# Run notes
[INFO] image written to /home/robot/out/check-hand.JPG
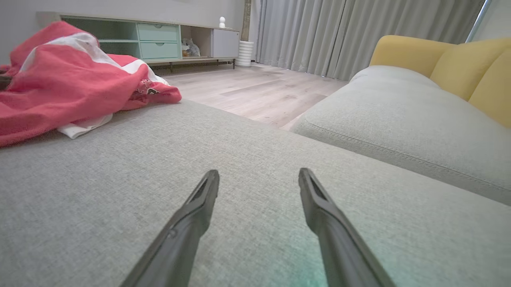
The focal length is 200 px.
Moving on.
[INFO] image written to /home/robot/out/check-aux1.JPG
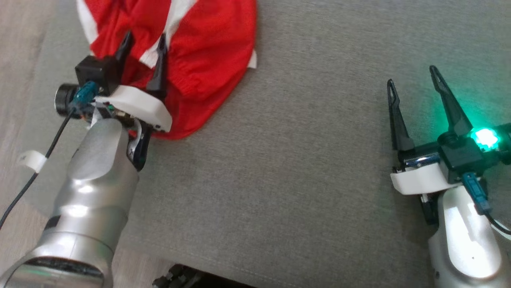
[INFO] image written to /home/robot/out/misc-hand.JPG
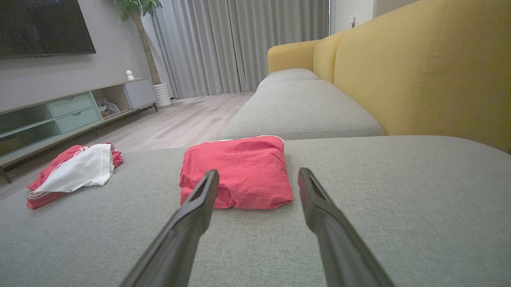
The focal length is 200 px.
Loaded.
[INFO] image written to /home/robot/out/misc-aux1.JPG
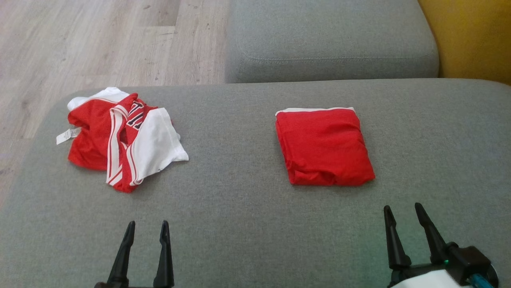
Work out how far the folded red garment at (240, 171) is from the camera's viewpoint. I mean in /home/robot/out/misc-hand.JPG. roughly 0.26 metres
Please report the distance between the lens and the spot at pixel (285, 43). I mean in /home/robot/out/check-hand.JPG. roughly 3.36 metres
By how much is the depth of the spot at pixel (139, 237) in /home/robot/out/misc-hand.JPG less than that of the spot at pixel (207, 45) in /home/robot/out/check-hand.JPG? 2.16 metres
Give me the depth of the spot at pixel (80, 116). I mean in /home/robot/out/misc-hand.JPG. roughly 1.87 metres
